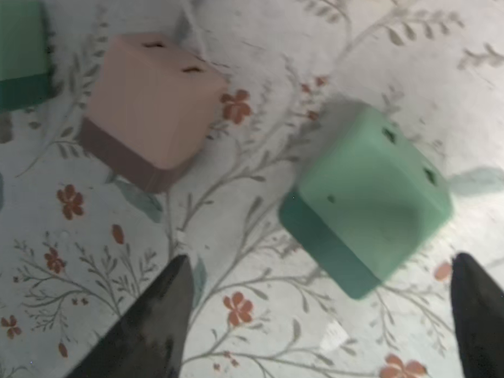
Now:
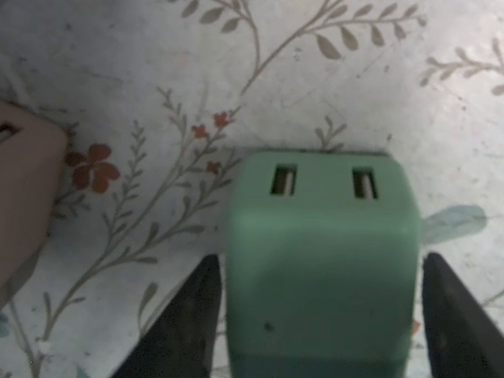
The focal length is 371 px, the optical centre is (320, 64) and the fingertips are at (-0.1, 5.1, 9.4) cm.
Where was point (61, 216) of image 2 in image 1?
[210, 137]
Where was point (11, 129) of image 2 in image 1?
[198, 70]
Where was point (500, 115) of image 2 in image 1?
out of view
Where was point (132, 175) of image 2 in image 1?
[259, 114]
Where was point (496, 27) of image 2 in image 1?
out of view
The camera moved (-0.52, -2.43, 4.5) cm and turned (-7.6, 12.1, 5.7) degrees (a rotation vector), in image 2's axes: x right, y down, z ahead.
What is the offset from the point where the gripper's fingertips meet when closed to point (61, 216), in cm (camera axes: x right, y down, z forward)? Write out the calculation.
Match in image 1: (210, 137)
Lens distortion: small
With the camera's turn undone = (210, 137) rotated by (7.6, -12.1, -5.7) degrees = (127, 106)
Disparity in y = 106 - 216 = -110 px
Pixels from centre = 106 - 64 = 42 px
Depth = (focal length * move down - pixels from centre * move ahead) / disparity = (371 * (-2.43) - 42 * 4.5) / (-110) = (-901.53 - 189) / (-110) = -1090.53 / (-110) = 9.9 cm
Right of the camera: about -6.9 cm
Down from the camera: about 3.8 cm
From the fingertips = (right, down, depth) - fingertips = (-6.9, 3.8, 9.9) - (-0.1, 5.1, 9.4) = (-6.8, -1.3, 0.5) cm
Between the fingers? no
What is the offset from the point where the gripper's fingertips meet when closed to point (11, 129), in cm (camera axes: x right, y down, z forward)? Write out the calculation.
Match in image 1: (198, 70)
Lens distortion: small
With the camera's turn undone = (198, 70) rotated by (7.6, -12.1, -5.7) degrees = (101, 36)
Disparity in y = 36 - 129 = -93 px
Pixels from centre = 36 - 64 = -28 px
Depth = (focal length * move down - pixels from centre * move ahead) / disparity = (371 * (-2.43) - (-28) * 4.5) / (-93) = (-901.53 - (-126)) / (-93) = -775.53 / (-93) = 8.3 cm
Right of the camera = (x - centre x) * depth / focal length = (11 - 320) * 8.3 / 371 = -6.9 cm
Down from the camera = (y - centre y) * depth / focal length = (129 - 64) * 8.3 / 371 = 1.5 cm
From the fingertips = (right, down, depth) - fingertips = (-6.9, 1.5, 8.3) - (-0.1, 5.1, 9.4) = (-6.8, -3.6, -1.1) cm
Between the fingers? no
